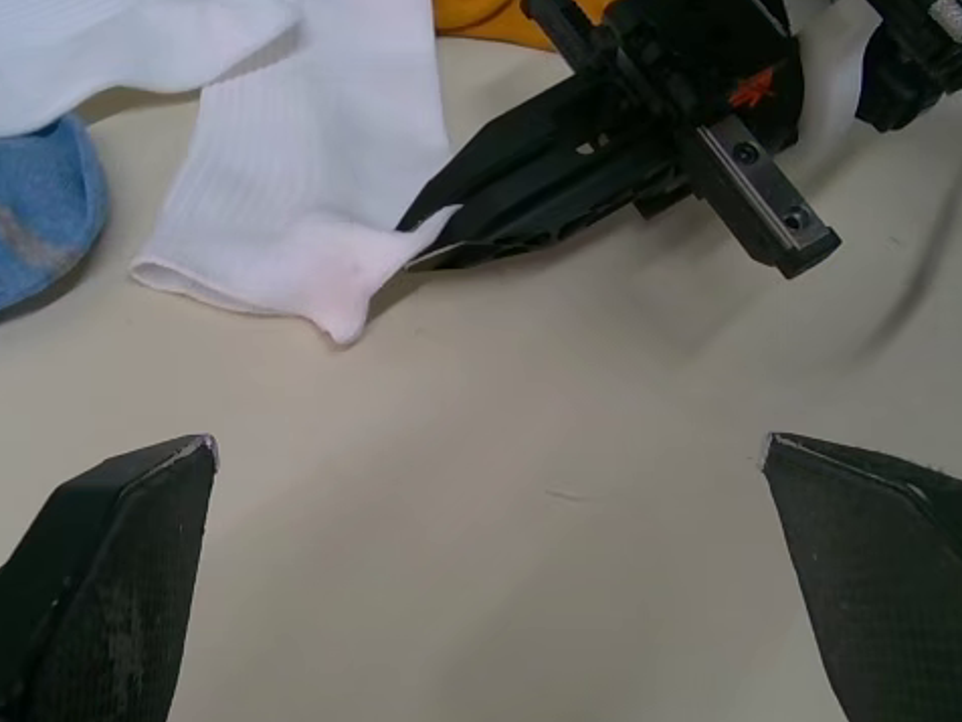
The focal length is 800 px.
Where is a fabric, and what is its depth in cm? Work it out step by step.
Position in the image: (318, 140)
Edge pixels: (225, 79), (447, 147)
Apparent size = √((447 - 225)² + (147 - 79)²) = 232 px
Physical size ≈ 7.6 cm
Distance = focal length × physical size / apparent size = 800 × 7.6 / 232 = 26.2 cm
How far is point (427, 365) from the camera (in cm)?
20.8
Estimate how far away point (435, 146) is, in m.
0.253
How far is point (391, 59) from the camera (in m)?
0.274
